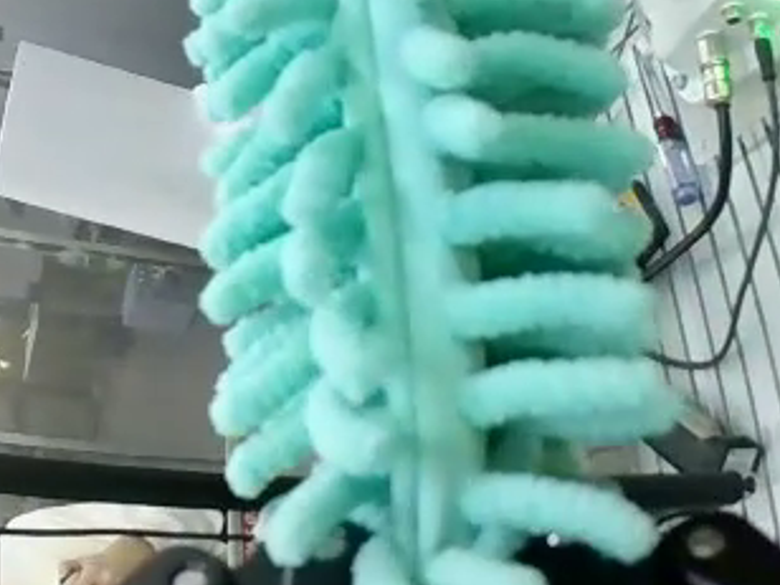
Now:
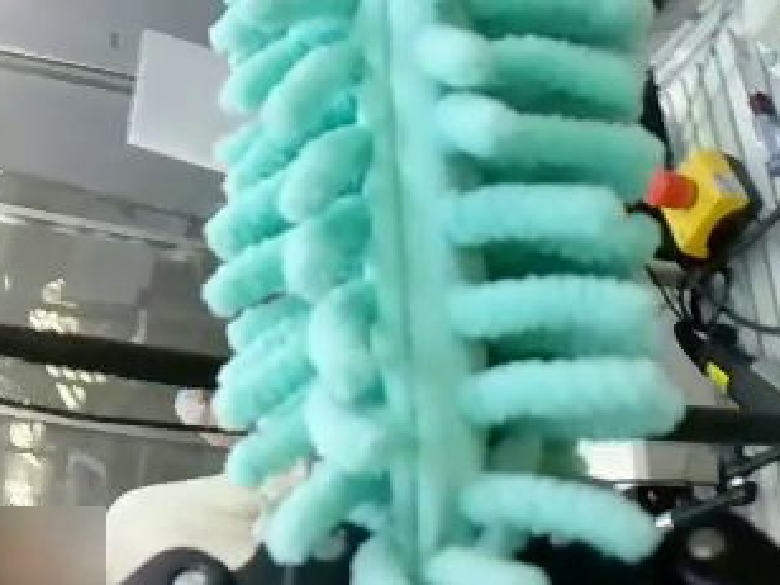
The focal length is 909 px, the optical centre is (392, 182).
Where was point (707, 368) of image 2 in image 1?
hidden
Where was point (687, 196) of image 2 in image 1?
hidden
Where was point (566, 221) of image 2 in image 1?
moved
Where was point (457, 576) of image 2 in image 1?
on the gripper
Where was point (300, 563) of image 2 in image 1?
on the gripper
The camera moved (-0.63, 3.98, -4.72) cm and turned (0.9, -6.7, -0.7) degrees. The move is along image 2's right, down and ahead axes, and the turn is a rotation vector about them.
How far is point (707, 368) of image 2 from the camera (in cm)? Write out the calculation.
In image 1: hidden, so can't triangulate
Depth ≈ 79.5 cm
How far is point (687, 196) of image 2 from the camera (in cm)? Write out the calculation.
In image 1: hidden, so can't triangulate
Depth ≈ 82.2 cm
